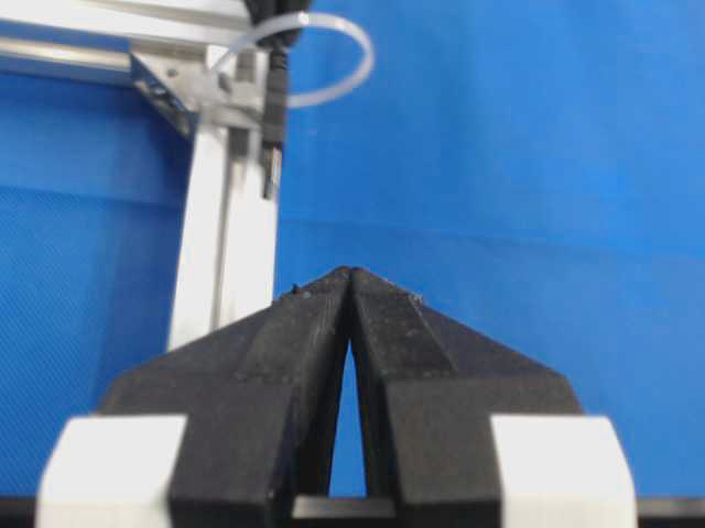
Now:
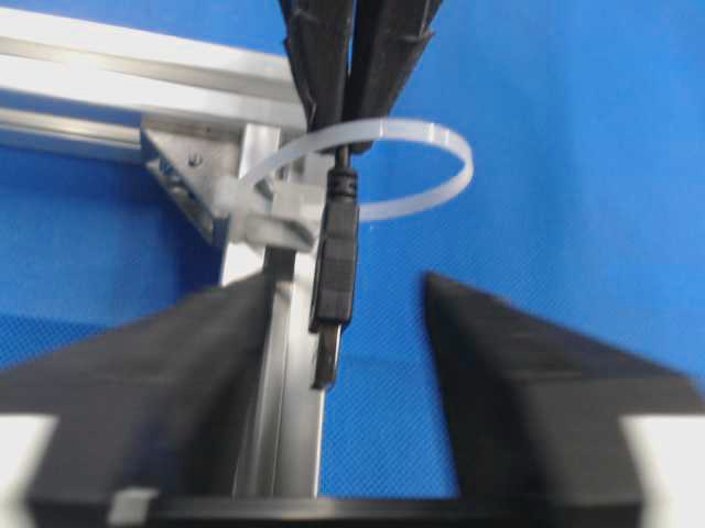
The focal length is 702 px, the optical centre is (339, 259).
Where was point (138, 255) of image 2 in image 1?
[132, 151]
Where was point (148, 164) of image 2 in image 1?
[136, 83]
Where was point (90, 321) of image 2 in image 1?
[99, 196]
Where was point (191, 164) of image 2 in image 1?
[169, 75]
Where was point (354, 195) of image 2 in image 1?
[285, 68]
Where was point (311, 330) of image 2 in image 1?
[258, 158]
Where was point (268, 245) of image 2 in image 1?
[229, 126]
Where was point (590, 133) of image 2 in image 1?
[489, 59]
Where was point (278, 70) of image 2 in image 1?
[233, 8]
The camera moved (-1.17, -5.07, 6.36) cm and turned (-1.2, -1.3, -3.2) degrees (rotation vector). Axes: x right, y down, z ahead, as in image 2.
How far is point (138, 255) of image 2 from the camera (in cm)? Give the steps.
Match in image 1: (132, 151)
Lens distortion: small
With the camera's turn undone = (132, 151) rotated by (1.2, 1.3, 3.2) degrees = (155, 126)
Disparity in y = 126 - 255 = -129 px
Pixels from centre = 126 - 259 = -133 px
Depth = (focal length · move down - pixels from centre · move ahead) / disparity = (702 · (-5.07) - (-133) · 6.36) / (-129) = (-3559.14 - (-845.88)) / (-129) = -2713.26 / (-129) = 21.0 cm
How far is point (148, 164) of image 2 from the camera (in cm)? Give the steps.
Match in image 1: (136, 83)
Lens distortion: small
With the camera's turn undone = (136, 83) rotated by (1.2, 1.3, 3.2) degrees = (163, 58)
Disparity in y = 58 - 164 = -106 px
Pixels from centre = 58 - 259 = -201 px
Depth = (focal length · move down - pixels from centre · move ahead) / disparity = (702 · (-5.07) - (-201) · 6.36) / (-106) = (-3559.14 - (-1278.36)) / (-106) = -2280.78 / (-106) = 21.5 cm
